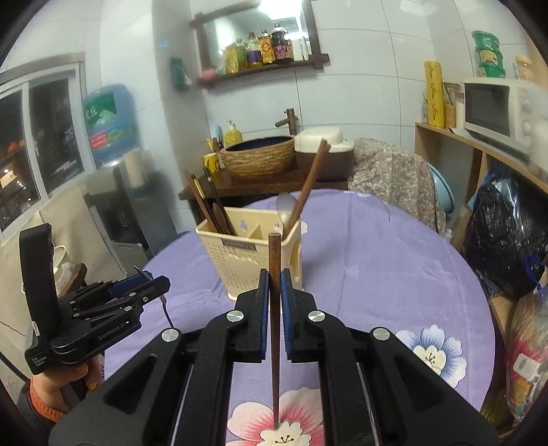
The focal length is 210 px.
**I'd like the distance from the camera to the spot at (444, 259). I need it in centimeters.**
The camera is 33.0 cm from the spot at (444, 259).

**What depth does the camera see the spot at (229, 251) at? I need it in centimeters.**
The spot at (229, 251) sits about 28.4 cm away.

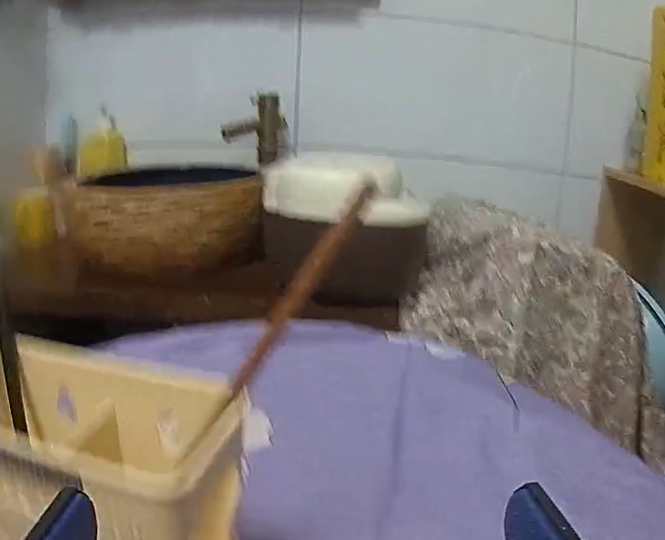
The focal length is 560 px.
**I'd like the distance from the camera to the spot at (517, 284). I need it in centimeters.**
The camera is 73.9 cm from the spot at (517, 284).

**What depth does the camera see the spot at (661, 199) at? I need it in centimeters.**
The spot at (661, 199) sits about 114.0 cm away.

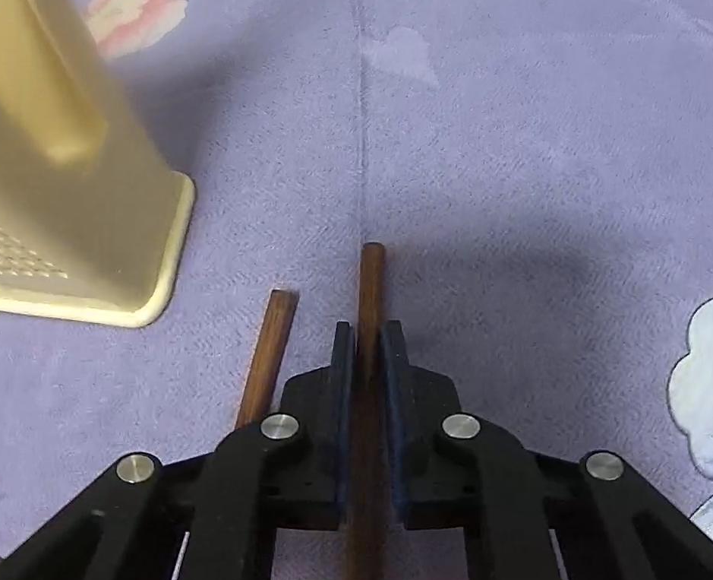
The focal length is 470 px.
**I'd like the distance from the camera to the spot at (93, 88). I need it in centimeters.**
The camera is 10.6 cm from the spot at (93, 88).

**What depth does the camera see the spot at (254, 215) at? I need it in centimeters.**
The spot at (254, 215) sits about 15.7 cm away.

